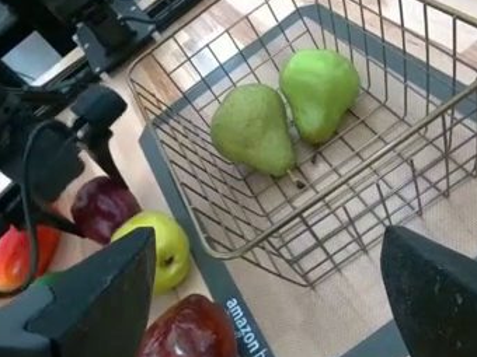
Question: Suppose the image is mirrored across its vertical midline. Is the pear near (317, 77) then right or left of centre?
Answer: left

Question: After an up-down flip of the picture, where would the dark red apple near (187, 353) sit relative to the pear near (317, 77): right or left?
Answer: left

